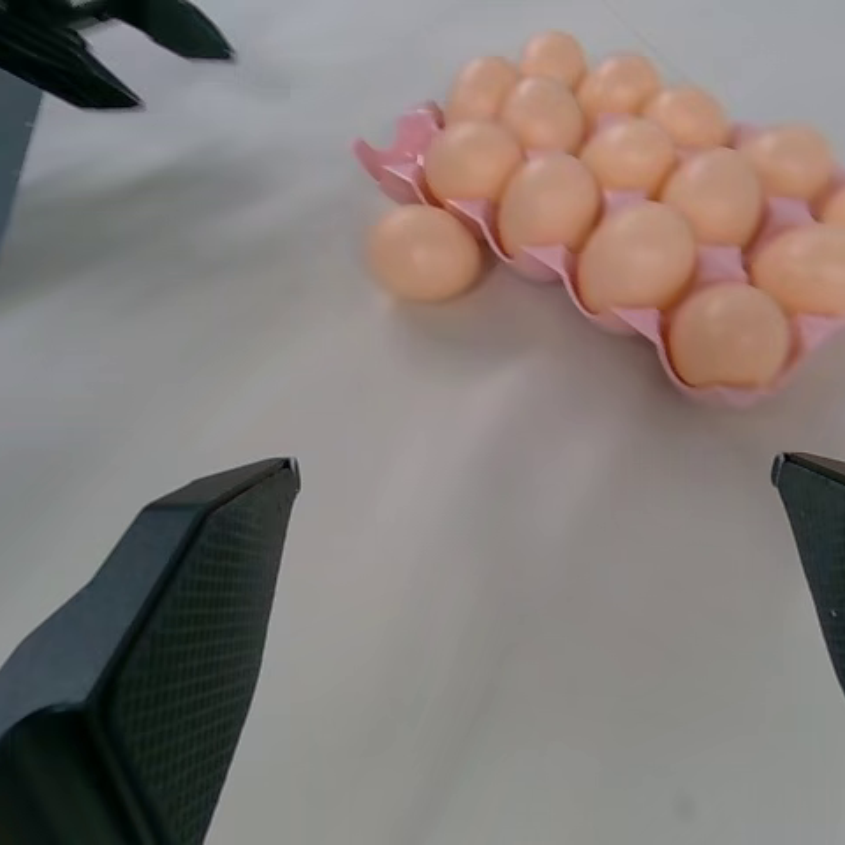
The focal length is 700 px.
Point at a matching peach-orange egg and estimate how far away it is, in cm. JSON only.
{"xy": [729, 335], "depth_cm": 21.8}
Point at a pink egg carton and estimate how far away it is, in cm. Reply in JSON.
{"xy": [396, 166], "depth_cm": 28.3}
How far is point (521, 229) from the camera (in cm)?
25.7
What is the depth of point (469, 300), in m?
0.30
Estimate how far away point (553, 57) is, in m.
0.30
